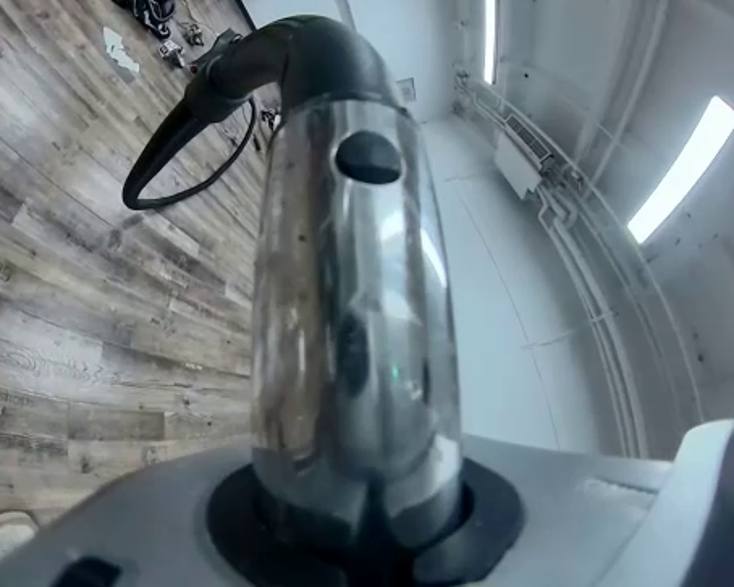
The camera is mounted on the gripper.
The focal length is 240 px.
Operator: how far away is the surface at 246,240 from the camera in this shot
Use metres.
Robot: I'd estimate 1.518m.
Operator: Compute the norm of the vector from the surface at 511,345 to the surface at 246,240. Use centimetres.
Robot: roughly 266.8cm
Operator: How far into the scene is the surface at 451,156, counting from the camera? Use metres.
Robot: 3.647m, roughly.
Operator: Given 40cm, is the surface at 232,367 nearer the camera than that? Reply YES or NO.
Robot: NO
